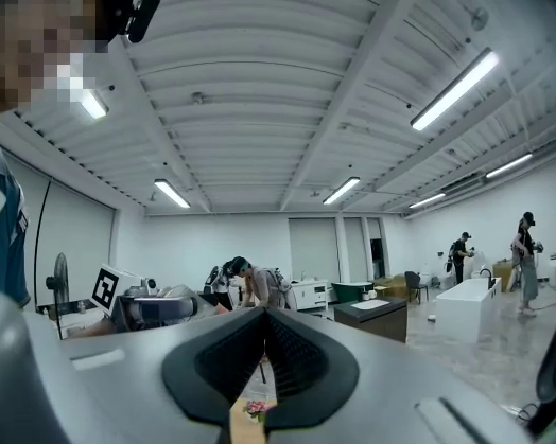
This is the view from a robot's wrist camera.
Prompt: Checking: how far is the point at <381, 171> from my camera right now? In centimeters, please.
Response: About 290.2 centimeters from the camera.

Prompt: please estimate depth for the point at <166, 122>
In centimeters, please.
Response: I'd estimate 148.1 centimeters.

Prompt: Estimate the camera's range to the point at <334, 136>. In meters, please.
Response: I'd say 2.029 meters.

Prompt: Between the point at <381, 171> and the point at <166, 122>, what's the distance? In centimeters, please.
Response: I'd say 364.4 centimeters.

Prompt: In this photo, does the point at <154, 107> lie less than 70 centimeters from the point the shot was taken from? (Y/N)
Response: N

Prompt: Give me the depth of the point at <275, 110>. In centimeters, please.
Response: 161.2 centimeters from the camera.

